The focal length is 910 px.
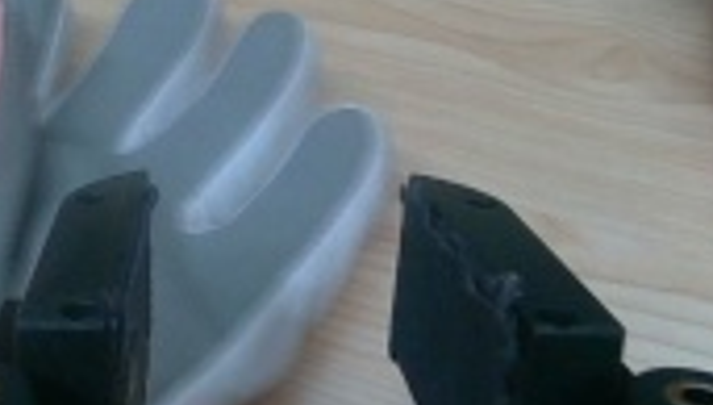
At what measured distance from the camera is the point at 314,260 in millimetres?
190

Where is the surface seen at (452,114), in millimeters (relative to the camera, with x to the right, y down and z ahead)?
(24, -23, 246)

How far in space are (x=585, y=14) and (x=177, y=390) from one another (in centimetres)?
16.6

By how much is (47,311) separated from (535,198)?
0.174 meters

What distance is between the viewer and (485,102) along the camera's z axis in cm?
24.9

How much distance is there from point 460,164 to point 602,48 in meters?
0.058

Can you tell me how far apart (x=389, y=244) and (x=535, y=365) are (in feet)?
0.473

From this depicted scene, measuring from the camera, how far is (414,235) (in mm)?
98

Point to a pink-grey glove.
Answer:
(139, 160)

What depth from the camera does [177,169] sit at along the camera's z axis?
198mm

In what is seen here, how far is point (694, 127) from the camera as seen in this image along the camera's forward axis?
247 mm

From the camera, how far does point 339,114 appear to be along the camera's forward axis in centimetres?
21.1

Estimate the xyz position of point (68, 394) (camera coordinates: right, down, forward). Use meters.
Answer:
(-0.023, 0.016, 0.071)

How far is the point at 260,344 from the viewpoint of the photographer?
180 millimetres

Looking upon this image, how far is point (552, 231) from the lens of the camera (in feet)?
0.739
